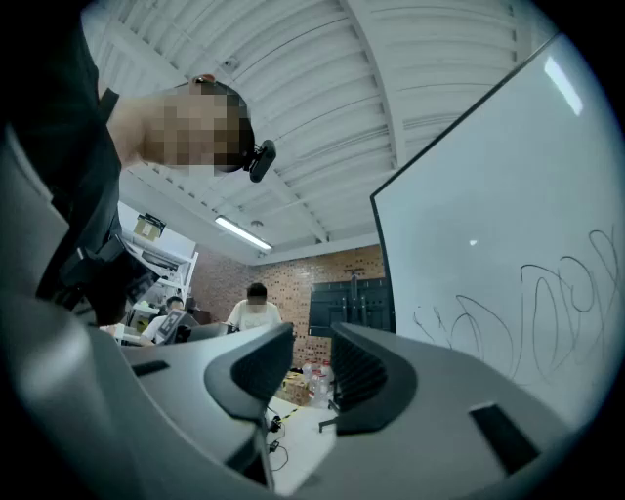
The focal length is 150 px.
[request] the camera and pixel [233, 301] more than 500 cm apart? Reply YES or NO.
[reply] NO
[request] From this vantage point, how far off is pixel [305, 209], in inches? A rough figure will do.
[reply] 93 in
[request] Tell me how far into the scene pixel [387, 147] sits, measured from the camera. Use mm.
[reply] 1359 mm
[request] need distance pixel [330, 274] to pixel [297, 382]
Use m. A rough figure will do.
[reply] 1.82 m
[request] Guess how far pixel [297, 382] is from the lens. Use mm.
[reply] 1590 mm
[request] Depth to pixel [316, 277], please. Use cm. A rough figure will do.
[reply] 284 cm
